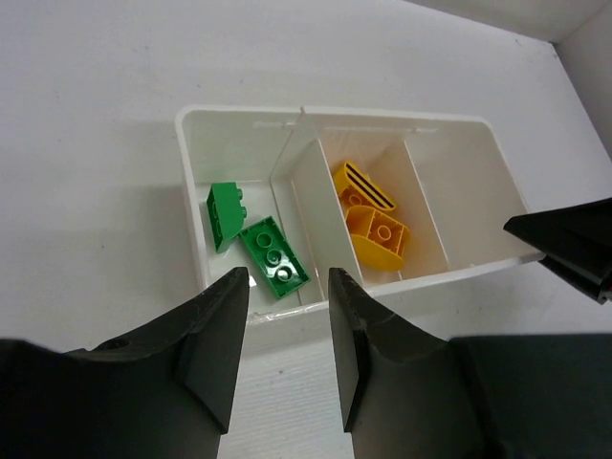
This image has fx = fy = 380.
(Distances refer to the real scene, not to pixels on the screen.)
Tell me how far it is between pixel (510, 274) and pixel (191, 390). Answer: Looks like 43.2 cm.
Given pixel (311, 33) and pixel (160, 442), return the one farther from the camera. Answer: My answer is pixel (311, 33).
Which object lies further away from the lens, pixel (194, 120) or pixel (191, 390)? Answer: Pixel (194, 120) lies farther out.
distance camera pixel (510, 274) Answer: The camera is 42.4 cm from pixel (510, 274).
